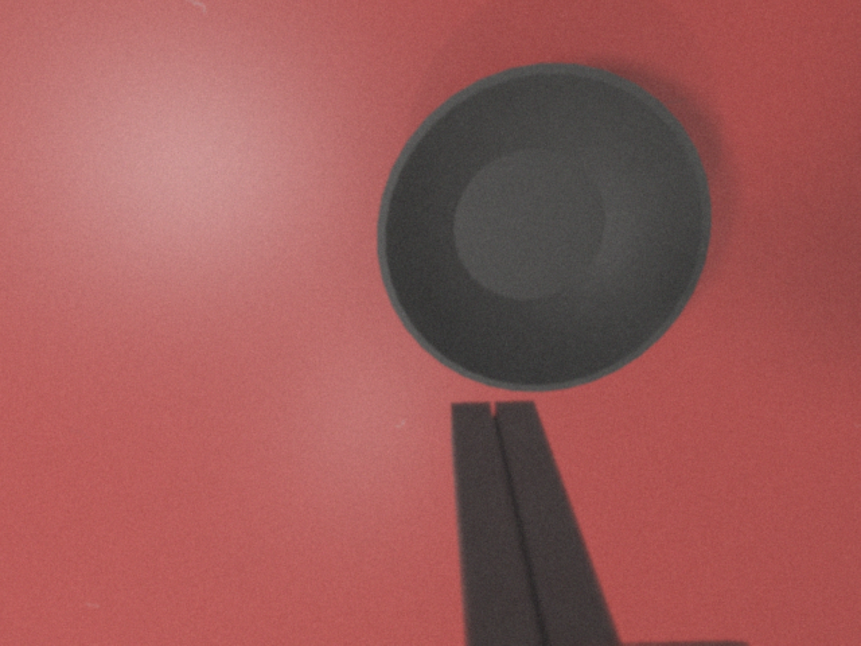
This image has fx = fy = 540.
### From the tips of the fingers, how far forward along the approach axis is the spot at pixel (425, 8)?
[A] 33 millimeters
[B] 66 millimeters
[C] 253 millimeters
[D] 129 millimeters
D

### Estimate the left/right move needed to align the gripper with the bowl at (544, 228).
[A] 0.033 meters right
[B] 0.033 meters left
A

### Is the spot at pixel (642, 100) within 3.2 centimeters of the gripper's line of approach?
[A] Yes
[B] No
B

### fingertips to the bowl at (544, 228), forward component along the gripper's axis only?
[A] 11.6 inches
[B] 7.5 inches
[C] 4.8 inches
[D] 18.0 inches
C

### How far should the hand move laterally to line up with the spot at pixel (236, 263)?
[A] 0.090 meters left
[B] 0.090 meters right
A

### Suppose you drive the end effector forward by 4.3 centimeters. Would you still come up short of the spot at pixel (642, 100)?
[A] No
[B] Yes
B

